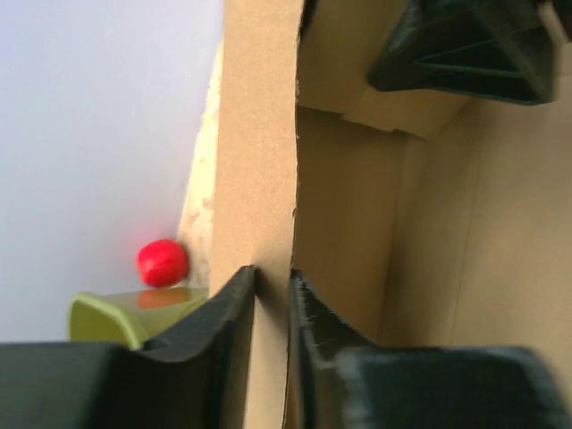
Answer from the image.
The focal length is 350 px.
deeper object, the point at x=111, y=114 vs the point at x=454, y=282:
the point at x=111, y=114
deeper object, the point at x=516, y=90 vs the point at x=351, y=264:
the point at x=351, y=264
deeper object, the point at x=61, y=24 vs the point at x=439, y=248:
the point at x=61, y=24
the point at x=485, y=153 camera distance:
221 millimetres
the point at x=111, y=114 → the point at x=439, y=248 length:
423 millimetres
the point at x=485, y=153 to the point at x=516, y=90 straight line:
88 millimetres
